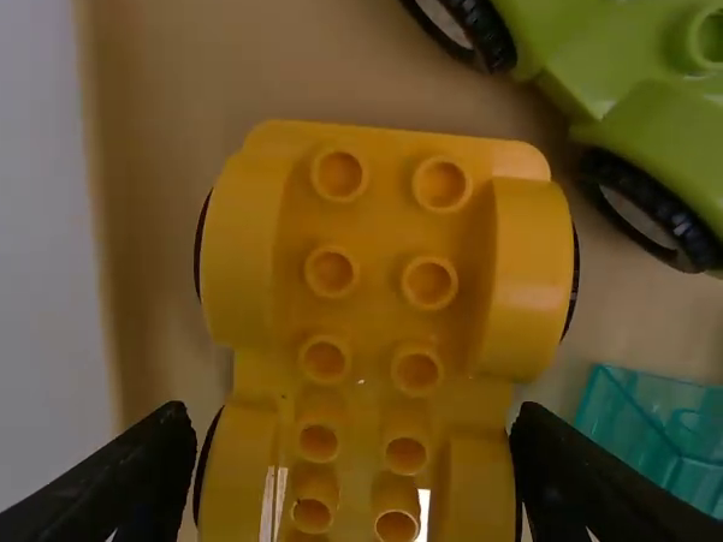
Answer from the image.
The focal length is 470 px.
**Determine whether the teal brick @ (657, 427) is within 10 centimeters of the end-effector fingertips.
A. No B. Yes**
B. Yes

